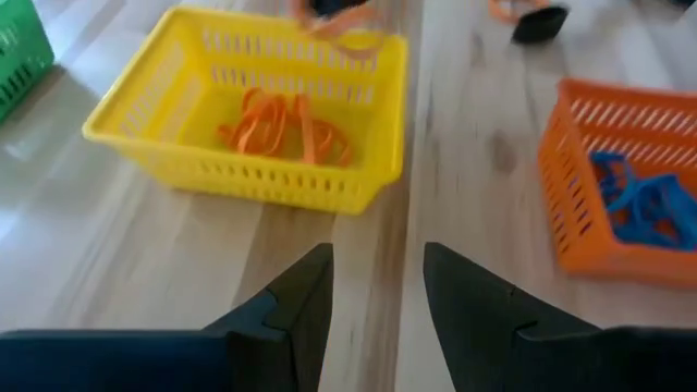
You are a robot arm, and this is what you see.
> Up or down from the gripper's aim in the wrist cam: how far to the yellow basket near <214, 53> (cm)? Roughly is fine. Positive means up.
+7
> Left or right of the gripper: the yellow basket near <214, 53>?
left
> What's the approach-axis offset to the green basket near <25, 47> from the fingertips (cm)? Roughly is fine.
16
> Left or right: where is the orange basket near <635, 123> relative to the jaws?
right
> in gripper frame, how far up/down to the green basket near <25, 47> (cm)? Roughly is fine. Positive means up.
+7
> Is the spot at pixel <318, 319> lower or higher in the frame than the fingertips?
lower
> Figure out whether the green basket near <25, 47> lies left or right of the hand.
left
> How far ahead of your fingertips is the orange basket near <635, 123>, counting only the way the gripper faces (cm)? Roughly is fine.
13
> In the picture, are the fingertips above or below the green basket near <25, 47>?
below
